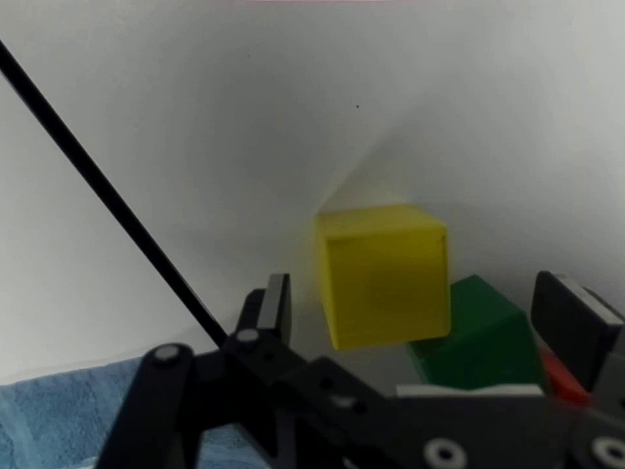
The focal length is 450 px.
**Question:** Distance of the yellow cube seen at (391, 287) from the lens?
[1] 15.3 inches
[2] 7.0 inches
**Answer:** 2

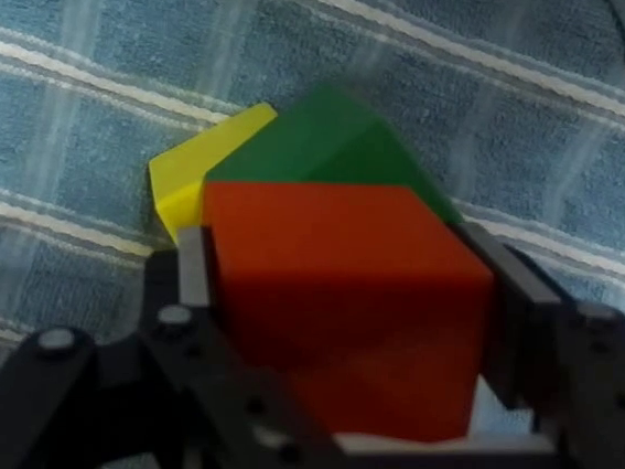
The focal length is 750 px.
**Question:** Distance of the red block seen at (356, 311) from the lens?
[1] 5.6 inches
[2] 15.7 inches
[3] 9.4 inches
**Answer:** 1

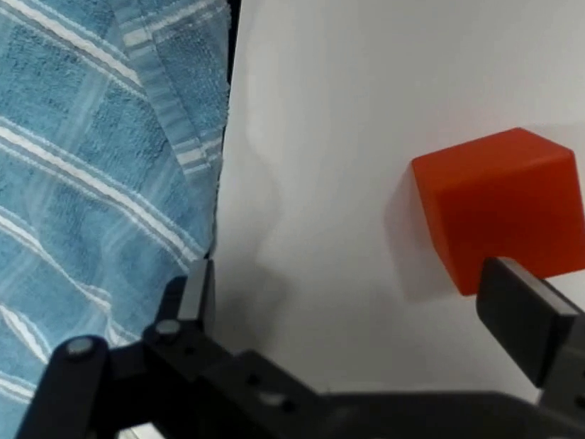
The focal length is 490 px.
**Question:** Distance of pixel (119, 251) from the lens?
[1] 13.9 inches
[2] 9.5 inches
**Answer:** 2

